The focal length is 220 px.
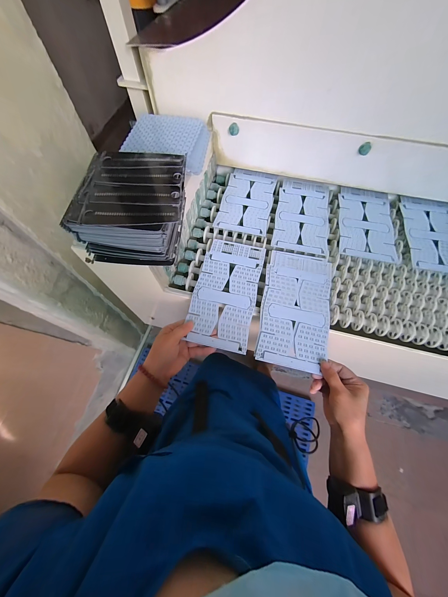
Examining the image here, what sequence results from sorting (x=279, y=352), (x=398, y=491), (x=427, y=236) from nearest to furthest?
(x=279, y=352), (x=427, y=236), (x=398, y=491)

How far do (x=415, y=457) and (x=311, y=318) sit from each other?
1.40 metres

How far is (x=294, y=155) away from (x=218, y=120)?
0.21m

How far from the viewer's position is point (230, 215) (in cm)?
54.4

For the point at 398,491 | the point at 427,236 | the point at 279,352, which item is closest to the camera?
the point at 279,352

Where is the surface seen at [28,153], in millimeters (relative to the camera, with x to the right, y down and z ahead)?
(-456, -339, 509)

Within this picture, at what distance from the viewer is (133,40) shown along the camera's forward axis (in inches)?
18.74

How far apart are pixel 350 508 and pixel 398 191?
0.70 metres

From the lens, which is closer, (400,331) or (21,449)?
(400,331)

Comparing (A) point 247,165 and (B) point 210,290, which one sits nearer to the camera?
(B) point 210,290

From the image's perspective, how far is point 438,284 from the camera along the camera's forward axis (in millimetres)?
483

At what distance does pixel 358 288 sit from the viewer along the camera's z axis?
1.579ft

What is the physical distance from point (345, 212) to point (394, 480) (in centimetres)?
133.3

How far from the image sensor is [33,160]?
52.2 cm

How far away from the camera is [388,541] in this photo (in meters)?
0.30

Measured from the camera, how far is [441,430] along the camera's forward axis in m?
1.18

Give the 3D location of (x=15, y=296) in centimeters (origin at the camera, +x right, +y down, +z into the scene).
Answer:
(-68.4, -0.8, 71.6)

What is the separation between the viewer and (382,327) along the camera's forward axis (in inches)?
17.42

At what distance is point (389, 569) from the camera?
291 mm

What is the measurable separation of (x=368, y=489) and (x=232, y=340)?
0.30m

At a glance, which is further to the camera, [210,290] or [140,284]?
[140,284]

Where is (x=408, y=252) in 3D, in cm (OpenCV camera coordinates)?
(43.5, -10.8, 51.4)

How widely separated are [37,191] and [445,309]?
38.66 inches
